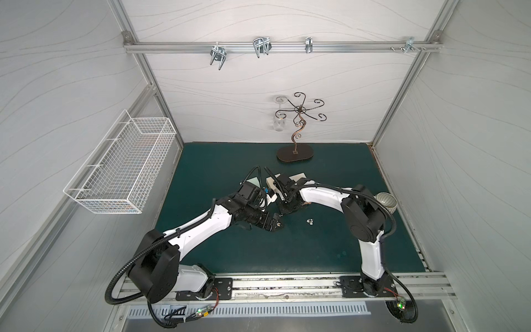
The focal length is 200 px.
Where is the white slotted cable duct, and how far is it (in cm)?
(353, 309), 71.7 cm
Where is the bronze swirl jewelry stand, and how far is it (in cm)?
(301, 117), 98.8 cm
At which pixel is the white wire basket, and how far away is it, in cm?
(143, 152), 76.0 cm
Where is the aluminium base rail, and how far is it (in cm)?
(401, 286), 72.6 cm
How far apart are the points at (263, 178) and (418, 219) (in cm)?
74.2
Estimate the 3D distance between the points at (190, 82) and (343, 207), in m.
0.88
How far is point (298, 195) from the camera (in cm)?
69.3
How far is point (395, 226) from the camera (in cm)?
48.1
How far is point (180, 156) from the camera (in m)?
1.18
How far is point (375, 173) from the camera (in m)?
1.12
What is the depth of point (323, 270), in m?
0.80
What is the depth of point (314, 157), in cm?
117.9
